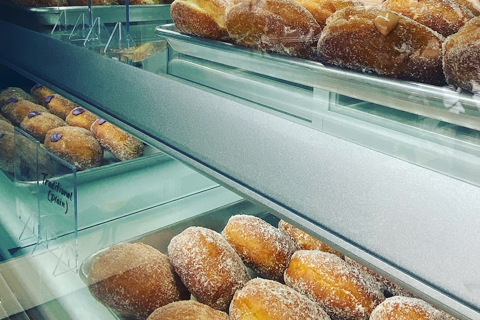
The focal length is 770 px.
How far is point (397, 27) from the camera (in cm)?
60.0
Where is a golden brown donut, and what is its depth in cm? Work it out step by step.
Pixel: (382, 45)
Edge pixels: (324, 30), (441, 59)
Span in pixels = √((441 − 324)² + (59 − 30)²) = 121 px
Physical span ≈ 9.5 cm
Distance = focal length × physical span ÷ span in pixels = 770 × 9.5 ÷ 121 = 60.5 cm
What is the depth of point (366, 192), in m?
0.58
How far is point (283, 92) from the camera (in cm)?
67.4
